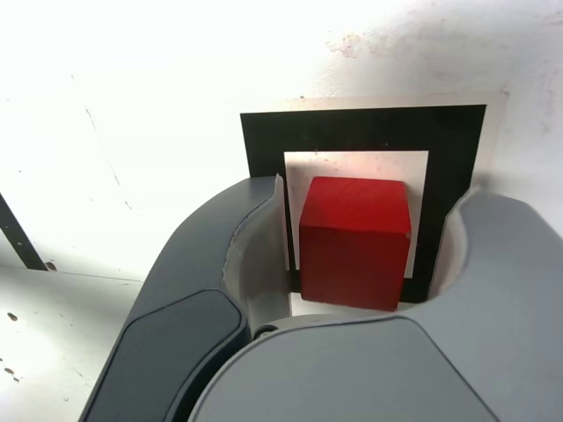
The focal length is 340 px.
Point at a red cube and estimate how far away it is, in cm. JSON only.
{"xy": [354, 224], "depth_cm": 12.5}
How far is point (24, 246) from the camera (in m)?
0.24
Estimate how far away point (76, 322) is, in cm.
28.1
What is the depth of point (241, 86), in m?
0.14
